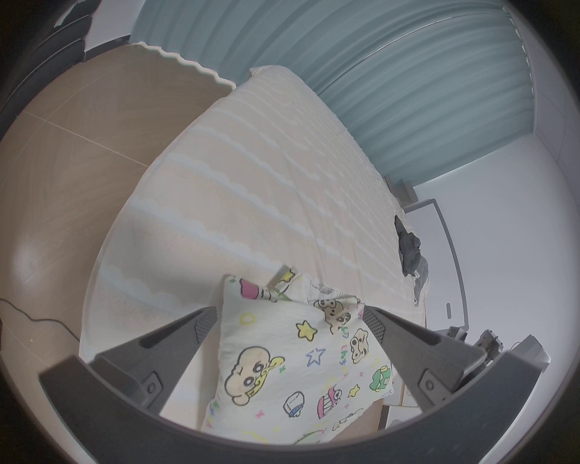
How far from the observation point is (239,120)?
0.26 meters

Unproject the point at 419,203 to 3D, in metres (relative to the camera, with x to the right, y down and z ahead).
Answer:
(1.645, -0.366, 1.619)

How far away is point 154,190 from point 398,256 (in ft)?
3.37

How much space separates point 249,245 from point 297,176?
0.20 meters

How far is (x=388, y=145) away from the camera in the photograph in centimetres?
129.6

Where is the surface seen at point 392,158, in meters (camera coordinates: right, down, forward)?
(1.134, -0.805, 1.435)

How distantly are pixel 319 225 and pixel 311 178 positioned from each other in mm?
121

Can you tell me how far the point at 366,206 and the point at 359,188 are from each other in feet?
0.26

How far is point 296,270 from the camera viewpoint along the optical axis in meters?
0.23

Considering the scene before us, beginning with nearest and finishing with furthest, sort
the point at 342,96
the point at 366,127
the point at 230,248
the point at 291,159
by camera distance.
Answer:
the point at 230,248 < the point at 291,159 < the point at 342,96 < the point at 366,127

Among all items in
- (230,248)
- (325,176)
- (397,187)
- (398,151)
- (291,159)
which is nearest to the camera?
(230,248)

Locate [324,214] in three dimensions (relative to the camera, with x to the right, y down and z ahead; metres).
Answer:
(0.075, -0.037, 0.336)

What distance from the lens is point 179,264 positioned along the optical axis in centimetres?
13.3

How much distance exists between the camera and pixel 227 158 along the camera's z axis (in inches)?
8.54

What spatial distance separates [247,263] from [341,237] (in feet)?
0.80

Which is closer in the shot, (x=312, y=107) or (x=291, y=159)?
(x=291, y=159)

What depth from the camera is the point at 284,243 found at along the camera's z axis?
236 millimetres

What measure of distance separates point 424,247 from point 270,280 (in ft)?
6.38

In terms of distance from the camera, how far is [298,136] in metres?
0.39

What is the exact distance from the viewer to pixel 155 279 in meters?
0.11

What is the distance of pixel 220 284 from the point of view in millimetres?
154

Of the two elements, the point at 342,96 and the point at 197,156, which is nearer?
the point at 197,156

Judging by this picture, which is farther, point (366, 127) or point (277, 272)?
point (366, 127)
